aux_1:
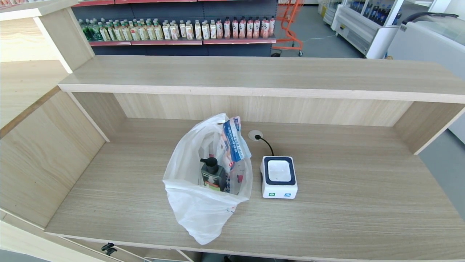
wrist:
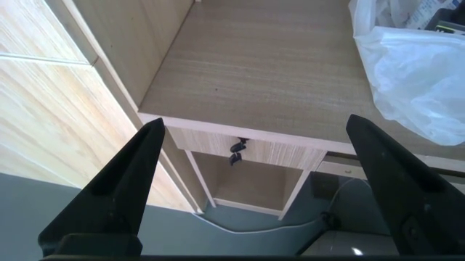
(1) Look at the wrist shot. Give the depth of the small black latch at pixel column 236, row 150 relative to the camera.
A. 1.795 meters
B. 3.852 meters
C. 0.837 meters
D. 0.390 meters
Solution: D
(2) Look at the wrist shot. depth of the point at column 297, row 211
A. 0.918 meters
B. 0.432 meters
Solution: A
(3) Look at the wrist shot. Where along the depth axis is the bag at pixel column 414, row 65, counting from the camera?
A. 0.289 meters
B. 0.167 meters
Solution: A
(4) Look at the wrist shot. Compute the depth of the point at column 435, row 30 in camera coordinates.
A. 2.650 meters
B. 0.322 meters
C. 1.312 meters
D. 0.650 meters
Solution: B
